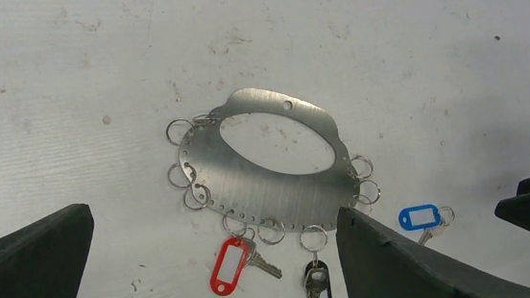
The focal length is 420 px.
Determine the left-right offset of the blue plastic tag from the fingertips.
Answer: right: 19.6 centimeters
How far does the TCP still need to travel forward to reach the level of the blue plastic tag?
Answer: 14.3 centimeters
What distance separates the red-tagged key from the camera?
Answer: 34.5 centimeters
